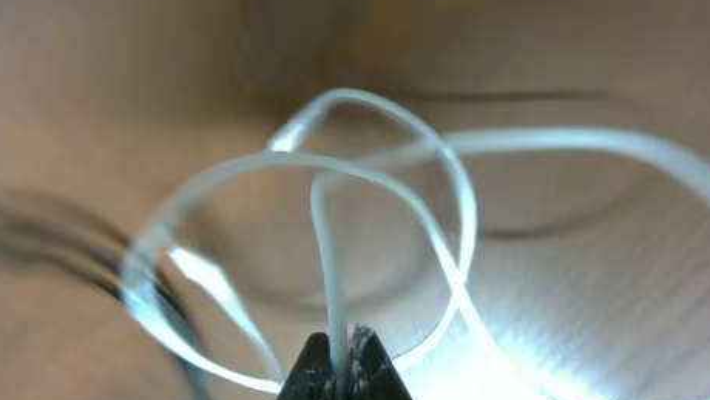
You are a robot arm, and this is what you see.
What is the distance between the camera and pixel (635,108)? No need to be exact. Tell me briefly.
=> In camera coordinates, pixel (635,108) has a depth of 195 millimeters.
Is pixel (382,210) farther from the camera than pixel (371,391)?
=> Yes.
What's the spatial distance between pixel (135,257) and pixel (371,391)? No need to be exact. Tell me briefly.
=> distance from pixel (135,257) to pixel (371,391) is roughly 181 millimeters
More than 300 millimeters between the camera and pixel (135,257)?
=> No.
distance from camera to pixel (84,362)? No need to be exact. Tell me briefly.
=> The range from the camera to pixel (84,362) is 230 millimeters.
